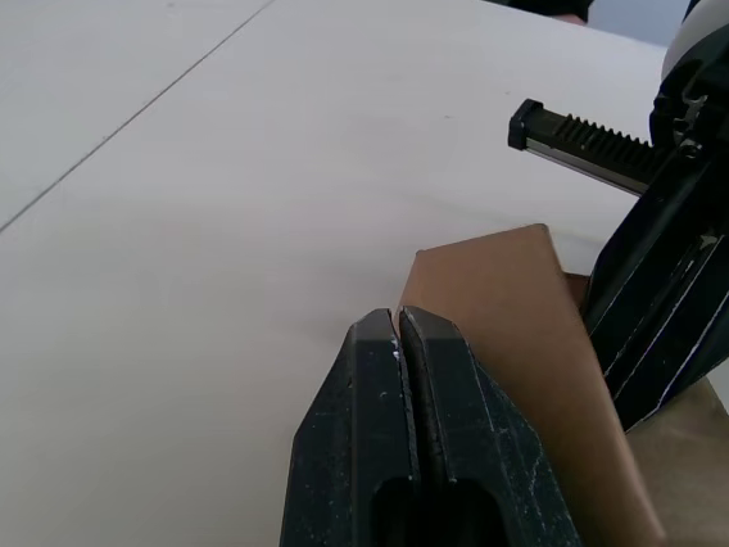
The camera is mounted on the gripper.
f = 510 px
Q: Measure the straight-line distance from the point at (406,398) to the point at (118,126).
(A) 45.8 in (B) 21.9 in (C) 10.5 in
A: C
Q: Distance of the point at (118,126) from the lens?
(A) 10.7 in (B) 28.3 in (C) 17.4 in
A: A
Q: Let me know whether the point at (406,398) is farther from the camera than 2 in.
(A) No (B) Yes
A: B
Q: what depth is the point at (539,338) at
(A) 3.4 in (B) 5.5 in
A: A
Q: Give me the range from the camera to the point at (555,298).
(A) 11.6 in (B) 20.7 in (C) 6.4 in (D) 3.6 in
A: D
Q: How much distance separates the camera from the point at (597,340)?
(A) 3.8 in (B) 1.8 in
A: A
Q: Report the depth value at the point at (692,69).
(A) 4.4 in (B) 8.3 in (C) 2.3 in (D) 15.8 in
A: A
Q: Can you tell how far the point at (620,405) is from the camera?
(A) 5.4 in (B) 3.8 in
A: B
